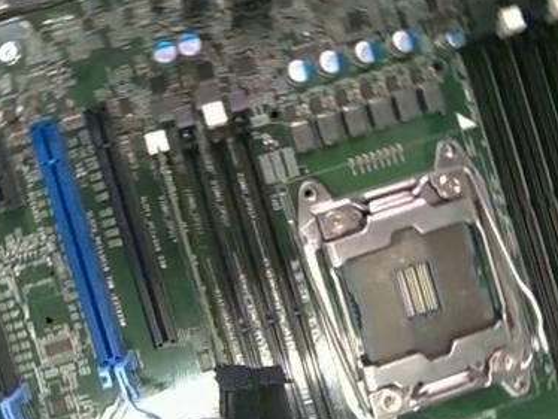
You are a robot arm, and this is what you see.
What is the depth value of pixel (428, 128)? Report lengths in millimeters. Roughly 231 mm
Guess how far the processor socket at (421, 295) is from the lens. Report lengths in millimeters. Roughly 231 mm
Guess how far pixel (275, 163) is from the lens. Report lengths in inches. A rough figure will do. Roughly 9 in
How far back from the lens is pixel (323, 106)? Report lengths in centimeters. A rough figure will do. Roughly 22 cm
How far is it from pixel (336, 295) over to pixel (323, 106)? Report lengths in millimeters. Roughly 71 mm
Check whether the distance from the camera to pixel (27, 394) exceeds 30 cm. No
